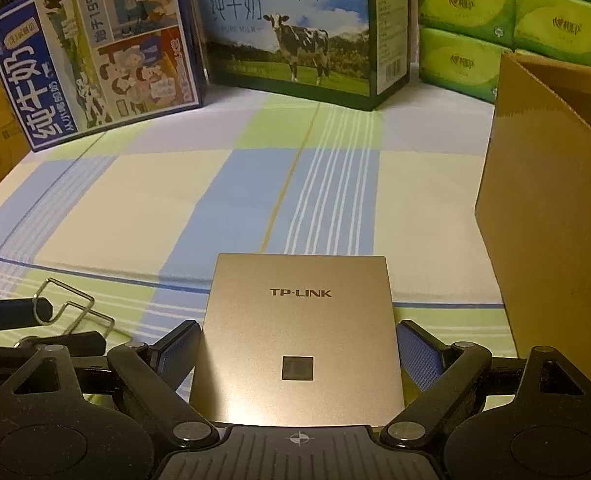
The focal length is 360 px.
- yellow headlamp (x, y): not found
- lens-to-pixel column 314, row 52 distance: 0.376 meters
